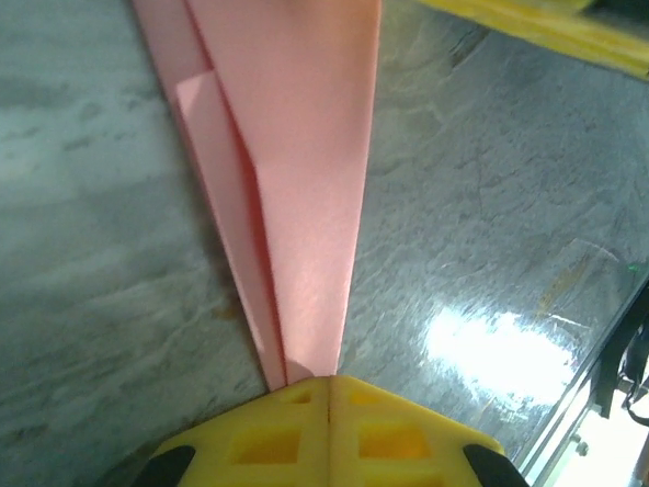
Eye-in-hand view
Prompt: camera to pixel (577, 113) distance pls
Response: Pixel (577, 113) lies at roughly 15.3 centimetres from the camera.

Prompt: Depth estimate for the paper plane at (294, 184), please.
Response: Measured from the camera, the paper plane at (294, 184) is 7.4 centimetres away.

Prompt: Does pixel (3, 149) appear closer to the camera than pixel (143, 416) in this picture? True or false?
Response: True.

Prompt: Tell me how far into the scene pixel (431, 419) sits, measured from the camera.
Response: From the viewpoint of this photo, pixel (431, 419) is 7.1 centimetres away.

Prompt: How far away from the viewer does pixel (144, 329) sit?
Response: The range from the camera to pixel (144, 329) is 6.4 centimetres.

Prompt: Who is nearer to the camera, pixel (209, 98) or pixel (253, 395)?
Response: Looking at pixel (209, 98) and pixel (253, 395), what sits nearer the lens is pixel (209, 98).

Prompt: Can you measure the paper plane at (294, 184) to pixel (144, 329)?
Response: The distance separating the paper plane at (294, 184) and pixel (144, 329) is roughly 3.3 centimetres.

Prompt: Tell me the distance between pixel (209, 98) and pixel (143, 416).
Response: Measured point to point, pixel (209, 98) and pixel (143, 416) are 5.0 centimetres apart.

